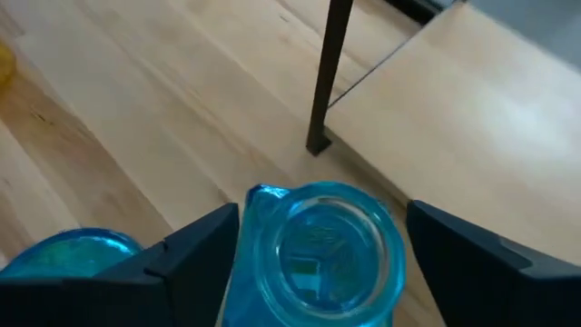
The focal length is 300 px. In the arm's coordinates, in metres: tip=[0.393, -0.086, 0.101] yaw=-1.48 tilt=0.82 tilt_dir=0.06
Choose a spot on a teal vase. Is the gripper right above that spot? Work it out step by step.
Teal vase: at (320, 250)
Going straight down, the gripper lands at: (324, 213)
Gap right in the image ≈ -0.002 m
Gap up in the image ≈ -0.015 m
Image right, in the arm's axes = (cos(yaw), sin(yaw)) = (cos(-1.48), sin(-1.48)) = (0.091, -0.996)
Image up, in the arm's axes = (-sin(yaw), cos(yaw)) = (0.996, 0.091)
Move = gap right × image right + gap up × image up = -0.002 × (0.091, -0.996) + (-0.015) × (0.996, 0.091) = (-0.015, 0.001) m
New position = tip + move = (0.393, -0.086) + (-0.015, 0.001) = (0.378, -0.085) m
Distance to move = √((-0.015)² + 0.001²) = 0.015 m
Lined up (within 0.02 m)? 0.015 < 0.02, so yes
